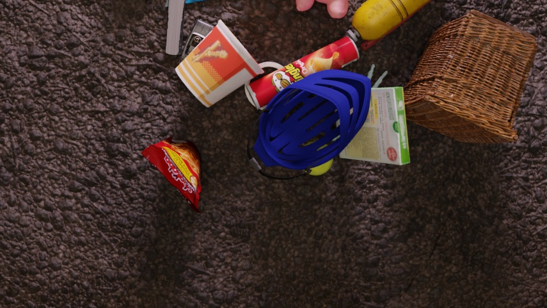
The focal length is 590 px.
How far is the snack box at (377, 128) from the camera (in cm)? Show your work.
Opposite edges: (376, 87), (377, 162)
Actual span parallel to the image plane ≈ 13.4 cm
Apparent span = √((377 - 376)² + (162 - 87)²) = 75 px
Distance from the camera = focal length × actual span / apparent span = 590 × 13.4 / 75 = 105.4 cm
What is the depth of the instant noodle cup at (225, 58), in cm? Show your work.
Opposite edges: (190, 91), (243, 46)
Actual span parallel to the image plane ≈ 12.9 cm
Apparent span = √((243 - 190)² + (91 - 46)²) = 70 px
Distance from the camera = focal length × actual span / apparent span = 590 × 12.9 / 70 = 108.7 cm
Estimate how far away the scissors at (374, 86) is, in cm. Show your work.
Opposite edges: (374, 64), (337, 125)
Actual span parallel to the image plane ≈ 13.8 cm
Apparent span = √((374 - 337)² + (125 - 64)²) = 71 px
Distance from the camera = focal length × actual span / apparent span = 590 × 13.8 / 71 = 114.7 cm
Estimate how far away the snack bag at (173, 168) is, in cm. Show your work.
Opposite edges: (142, 151), (198, 210)
Actual span parallel to the image plane ≈ 14.7 cm
Apparent span = √((198 - 142)² + (210 - 151)²) = 81 px
Distance from the camera = focal length × actual span / apparent span = 590 × 14.7 / 81 = 107.1 cm
